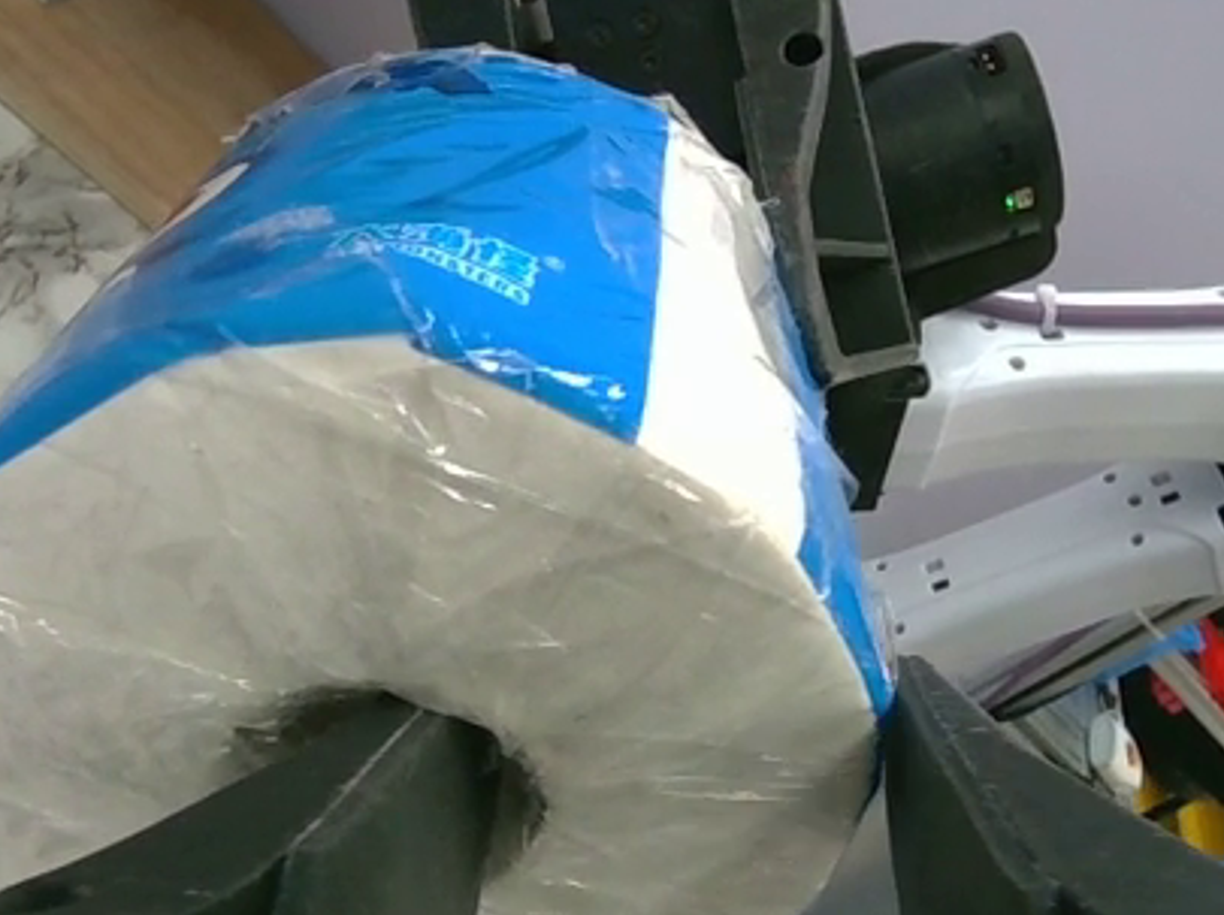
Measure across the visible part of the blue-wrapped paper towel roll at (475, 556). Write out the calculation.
Physical size ≈ 9.0 cm
Endpoints: (3, 401), (890, 693)
Apparent size = √((890 - 3)² + (693 - 401)²) = 934 px
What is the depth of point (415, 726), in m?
0.11
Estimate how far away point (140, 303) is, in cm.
10.8
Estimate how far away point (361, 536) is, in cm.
10.7
